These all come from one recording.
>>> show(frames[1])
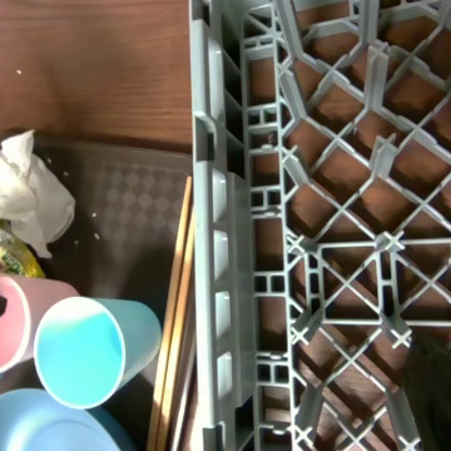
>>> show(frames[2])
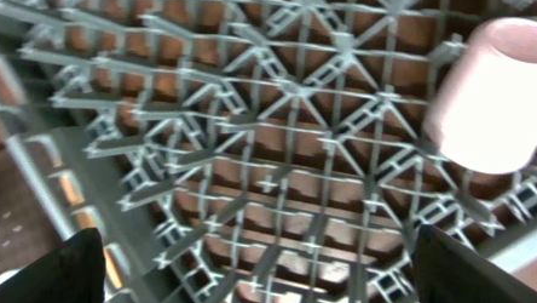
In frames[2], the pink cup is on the right.
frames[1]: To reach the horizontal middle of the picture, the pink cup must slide right.
